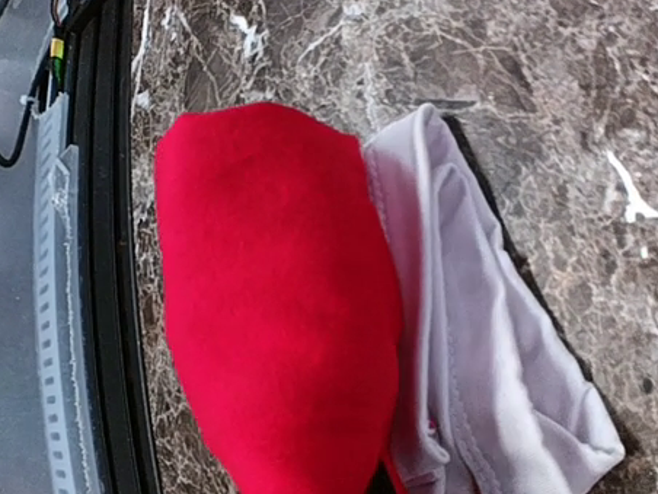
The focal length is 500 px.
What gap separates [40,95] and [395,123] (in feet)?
1.065

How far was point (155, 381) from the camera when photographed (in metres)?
0.183

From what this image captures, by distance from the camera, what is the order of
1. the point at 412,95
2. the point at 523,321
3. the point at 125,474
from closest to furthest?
the point at 523,321, the point at 412,95, the point at 125,474

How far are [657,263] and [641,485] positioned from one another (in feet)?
0.145

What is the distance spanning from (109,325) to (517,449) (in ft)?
0.605

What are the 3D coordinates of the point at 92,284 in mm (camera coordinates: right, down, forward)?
(-118, 19, 228)

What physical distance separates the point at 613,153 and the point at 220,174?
0.078 meters

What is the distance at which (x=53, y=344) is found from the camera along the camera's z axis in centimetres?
24.9

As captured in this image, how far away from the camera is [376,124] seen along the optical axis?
5.08 inches

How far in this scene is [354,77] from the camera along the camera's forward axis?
136 millimetres

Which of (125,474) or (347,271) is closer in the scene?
(347,271)

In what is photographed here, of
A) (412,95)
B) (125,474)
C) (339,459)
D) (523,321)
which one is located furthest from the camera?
(125,474)

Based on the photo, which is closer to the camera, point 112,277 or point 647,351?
point 647,351

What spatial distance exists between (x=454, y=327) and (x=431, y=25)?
7.7 cm

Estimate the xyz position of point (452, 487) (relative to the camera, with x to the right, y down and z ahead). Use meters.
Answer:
(0.026, 0.050, 0.095)

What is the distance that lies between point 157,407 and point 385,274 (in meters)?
0.127

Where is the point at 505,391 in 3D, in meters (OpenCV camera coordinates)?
(0.035, 0.028, 0.092)

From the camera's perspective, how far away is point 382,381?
83 millimetres

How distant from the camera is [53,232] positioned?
0.263m

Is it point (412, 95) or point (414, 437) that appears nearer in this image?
point (414, 437)

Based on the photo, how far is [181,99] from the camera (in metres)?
0.193

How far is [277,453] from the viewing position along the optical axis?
0.069 metres

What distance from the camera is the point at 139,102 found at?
21.7 centimetres
